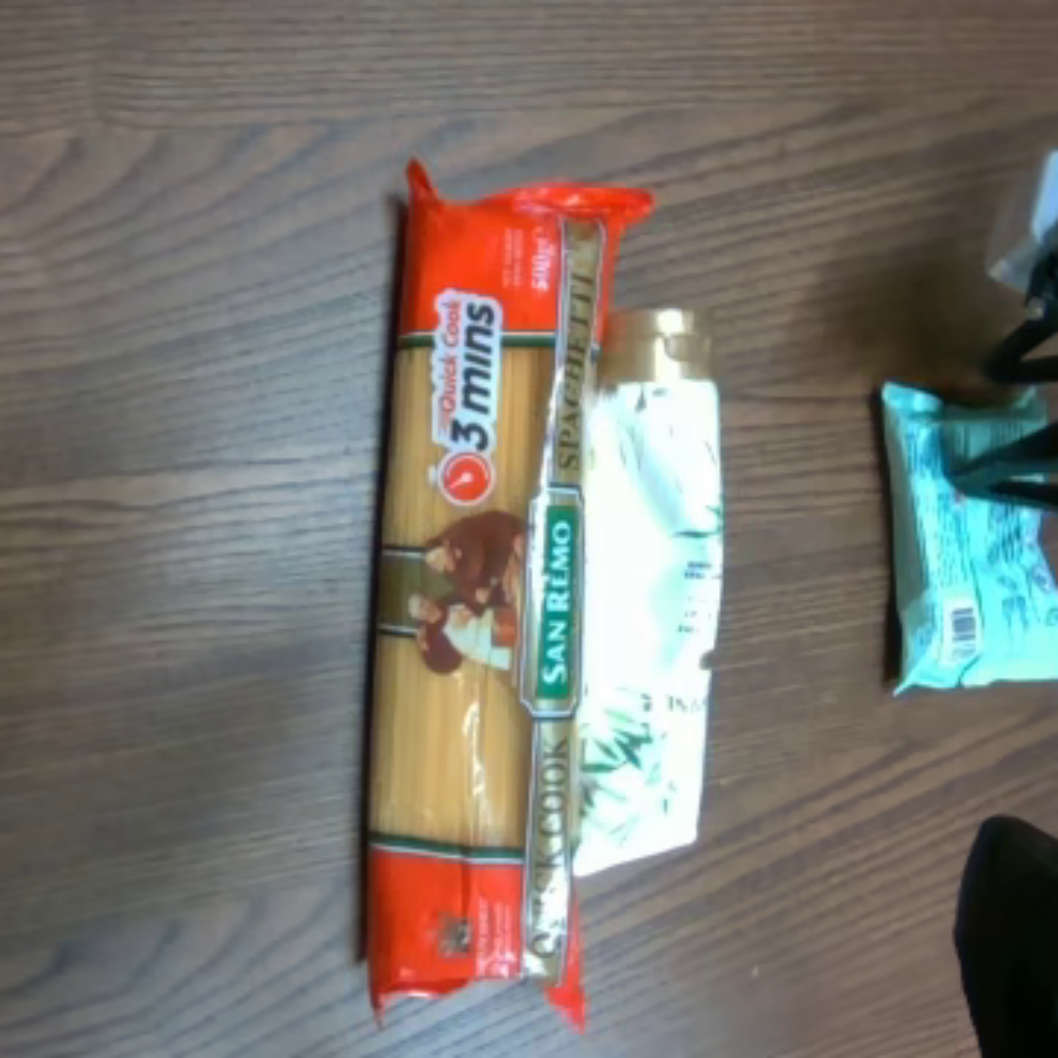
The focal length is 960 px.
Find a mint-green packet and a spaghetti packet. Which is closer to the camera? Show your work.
Mint-green packet: at (977, 589), depth ~ 40.4 cm
Spaghetti packet: at (512, 251), depth ~ 33.3 cm
Depths: 33.3 < 40.4
Closer to the camera: spaghetti packet
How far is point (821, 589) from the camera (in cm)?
41.2
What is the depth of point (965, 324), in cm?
43.0
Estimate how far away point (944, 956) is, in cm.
42.8
